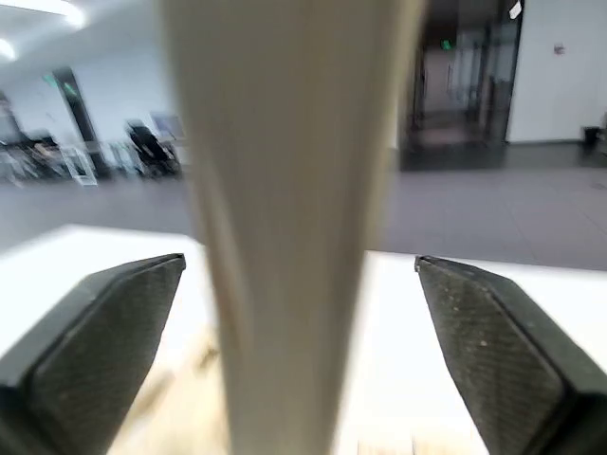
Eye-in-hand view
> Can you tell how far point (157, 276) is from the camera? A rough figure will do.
About 9 centimeters
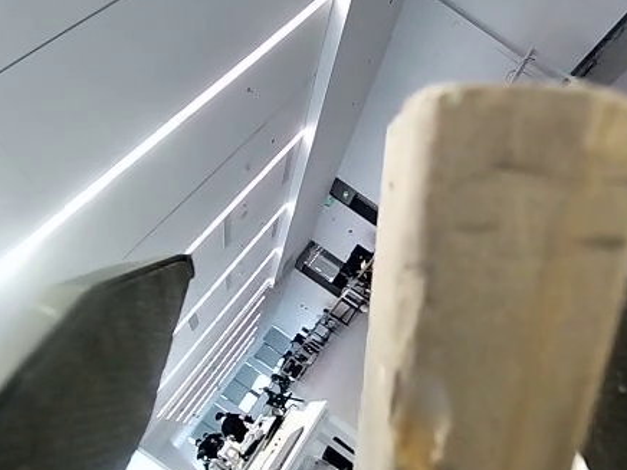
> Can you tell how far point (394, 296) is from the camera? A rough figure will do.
About 6 centimeters
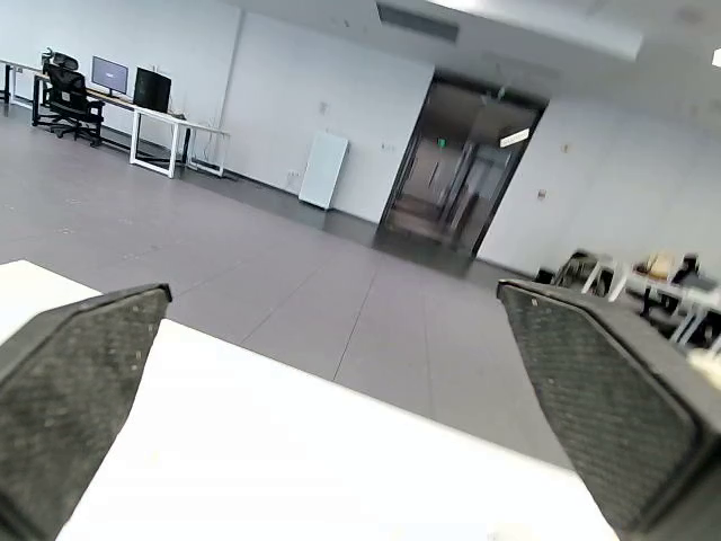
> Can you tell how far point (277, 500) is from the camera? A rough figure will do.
About 29 centimeters
